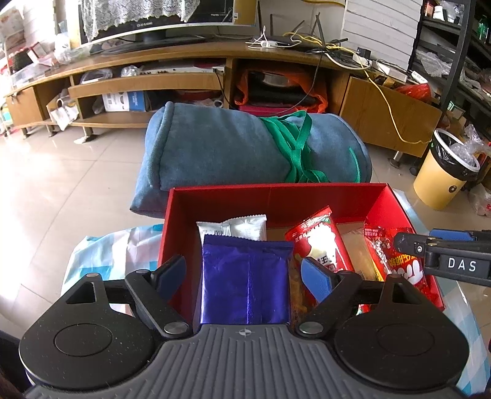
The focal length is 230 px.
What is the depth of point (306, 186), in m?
0.26
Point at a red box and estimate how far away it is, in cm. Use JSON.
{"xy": [276, 196], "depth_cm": 26.9}
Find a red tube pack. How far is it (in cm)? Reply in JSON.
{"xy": [319, 239], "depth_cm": 22.2}
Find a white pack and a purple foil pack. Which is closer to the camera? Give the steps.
White pack: at (233, 229), depth ≈ 22.6 cm
Purple foil pack: at (245, 276), depth ≈ 17.8 cm
Comparison: 17.8 < 22.6
Answer: purple foil pack
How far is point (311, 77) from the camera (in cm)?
72.0
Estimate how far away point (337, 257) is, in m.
0.20
